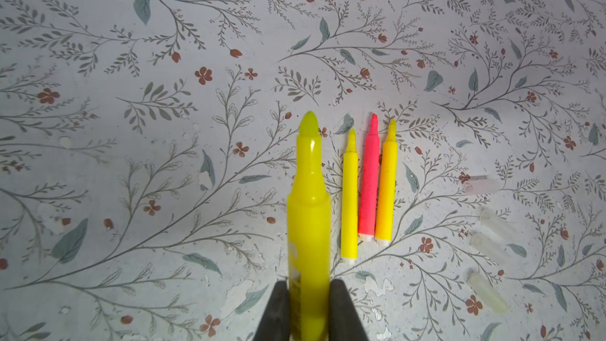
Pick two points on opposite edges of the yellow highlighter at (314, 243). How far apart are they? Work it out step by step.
True size: about 1.4 cm
Edges: (288, 243), (330, 243)
Apparent size = 330 - 288 = 42 px
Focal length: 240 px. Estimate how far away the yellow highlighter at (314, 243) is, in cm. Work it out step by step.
Depth = focal length * true size / apparent size = 240 * 1.4 / 42 = 8.0 cm
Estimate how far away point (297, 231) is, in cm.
7.7
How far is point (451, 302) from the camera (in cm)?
24.4
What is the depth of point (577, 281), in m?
0.28
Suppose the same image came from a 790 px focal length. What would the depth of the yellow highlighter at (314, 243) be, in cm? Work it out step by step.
Depth = focal length * true size / apparent size = 790 * 1.4 / 42 = 26.3 cm
